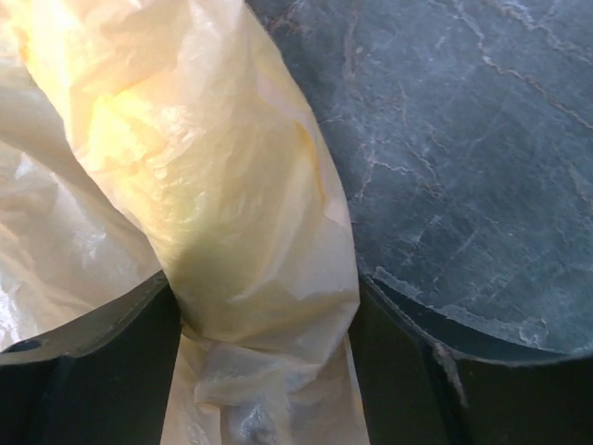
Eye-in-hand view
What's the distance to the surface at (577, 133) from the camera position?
approx. 5.7 inches
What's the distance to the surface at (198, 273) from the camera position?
approx. 4.9 inches
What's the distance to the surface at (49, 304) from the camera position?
approx. 6.1 inches
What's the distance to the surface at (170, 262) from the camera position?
approx. 4.9 inches
